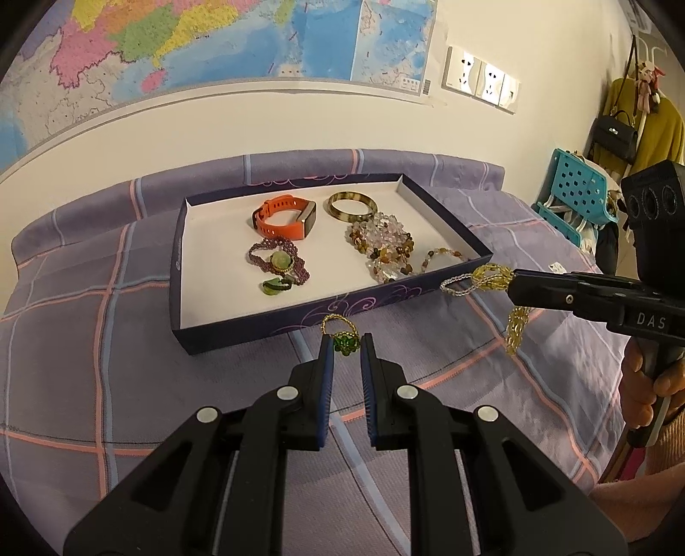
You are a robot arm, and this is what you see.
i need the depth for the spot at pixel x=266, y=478 4.6 cm or so.
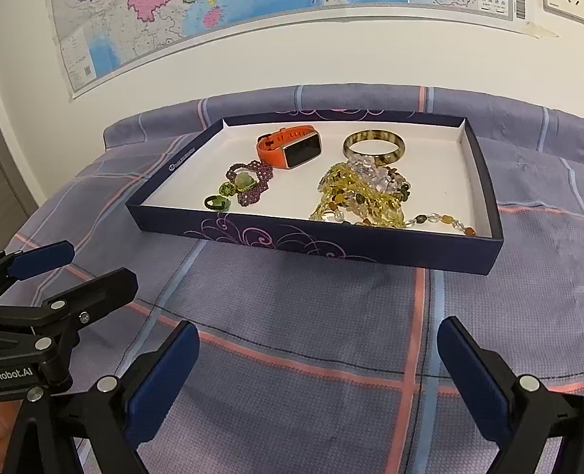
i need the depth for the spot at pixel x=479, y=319 13.3 cm or so.
